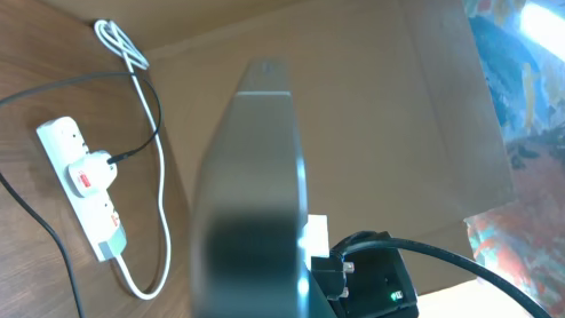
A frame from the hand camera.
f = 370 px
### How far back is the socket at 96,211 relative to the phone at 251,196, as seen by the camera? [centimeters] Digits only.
45.0

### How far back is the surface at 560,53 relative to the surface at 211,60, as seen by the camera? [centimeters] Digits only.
131.6

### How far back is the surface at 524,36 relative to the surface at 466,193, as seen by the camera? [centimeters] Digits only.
133.4

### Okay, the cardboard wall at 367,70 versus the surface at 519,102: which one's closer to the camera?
cardboard wall at 367,70

